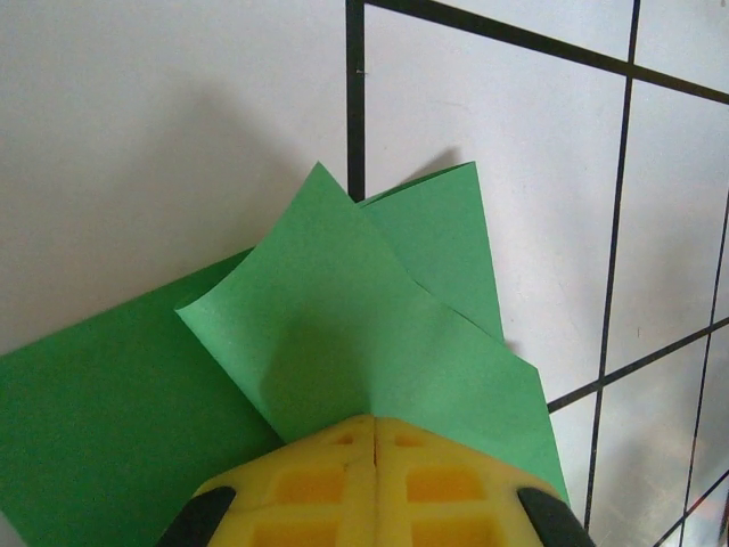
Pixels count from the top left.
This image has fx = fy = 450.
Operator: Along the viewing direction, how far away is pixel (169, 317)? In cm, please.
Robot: 6.7 centimetres
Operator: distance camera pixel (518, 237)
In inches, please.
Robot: 4.5 inches
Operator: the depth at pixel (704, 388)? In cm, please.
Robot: 21.7 centimetres
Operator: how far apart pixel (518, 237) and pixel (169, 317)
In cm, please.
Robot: 8.5 centimetres
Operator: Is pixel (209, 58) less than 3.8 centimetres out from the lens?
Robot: nope
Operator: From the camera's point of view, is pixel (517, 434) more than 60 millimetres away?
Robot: yep
